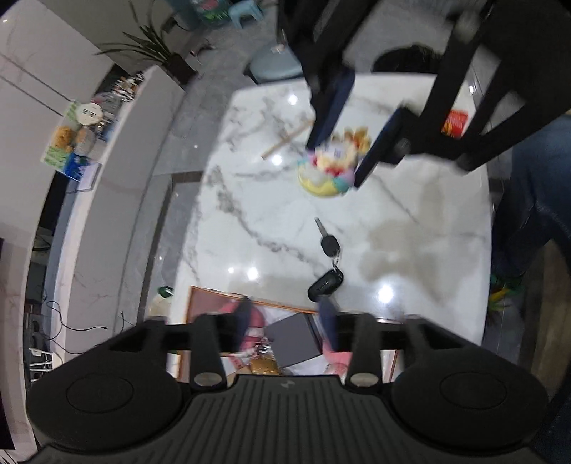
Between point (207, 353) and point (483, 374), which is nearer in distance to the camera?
point (483, 374)

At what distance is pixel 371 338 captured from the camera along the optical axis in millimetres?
82

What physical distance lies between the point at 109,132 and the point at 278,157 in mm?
1068

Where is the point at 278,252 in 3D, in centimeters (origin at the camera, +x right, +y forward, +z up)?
(-1.8, 45.3, -1.4)

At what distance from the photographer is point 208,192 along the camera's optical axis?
1.756 ft

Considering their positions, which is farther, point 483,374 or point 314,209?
point 314,209

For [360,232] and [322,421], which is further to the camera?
[360,232]

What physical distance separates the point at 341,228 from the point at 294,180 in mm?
128

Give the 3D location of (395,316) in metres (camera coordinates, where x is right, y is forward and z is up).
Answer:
(0.157, 0.369, -0.107)

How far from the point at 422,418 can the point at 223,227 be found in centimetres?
48.6

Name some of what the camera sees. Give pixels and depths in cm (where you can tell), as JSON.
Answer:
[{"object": "red packet", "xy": [455, 123], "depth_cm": 40.4}, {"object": "wooden stick", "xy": [286, 140], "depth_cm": 50.9}, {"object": "marble table", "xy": [410, 221]}, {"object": "car key", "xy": [328, 245], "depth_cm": 42.4}, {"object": "black fob", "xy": [326, 284], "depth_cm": 40.2}]

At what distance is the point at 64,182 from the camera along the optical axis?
98.1cm

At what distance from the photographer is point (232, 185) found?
1.710 ft

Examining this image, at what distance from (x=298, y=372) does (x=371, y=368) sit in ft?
1.155

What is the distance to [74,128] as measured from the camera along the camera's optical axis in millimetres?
879

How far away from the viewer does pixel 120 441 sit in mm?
35

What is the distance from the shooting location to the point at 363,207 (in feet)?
1.392

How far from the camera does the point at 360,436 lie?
0.141ft
